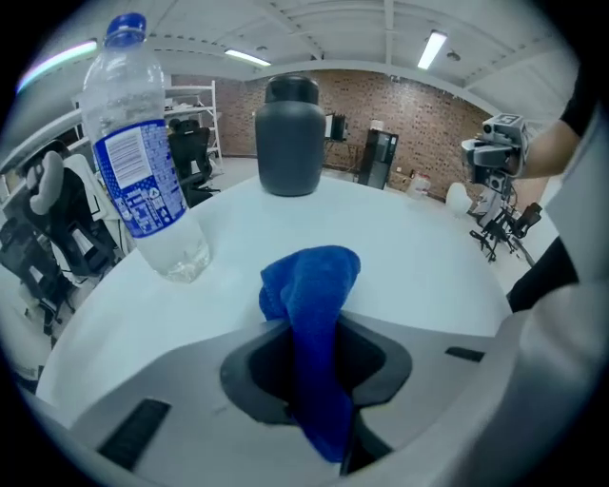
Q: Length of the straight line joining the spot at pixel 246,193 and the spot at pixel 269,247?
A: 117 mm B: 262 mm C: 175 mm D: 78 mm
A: C
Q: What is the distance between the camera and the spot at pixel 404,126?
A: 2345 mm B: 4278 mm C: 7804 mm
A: A
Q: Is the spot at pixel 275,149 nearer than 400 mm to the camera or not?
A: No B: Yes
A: B
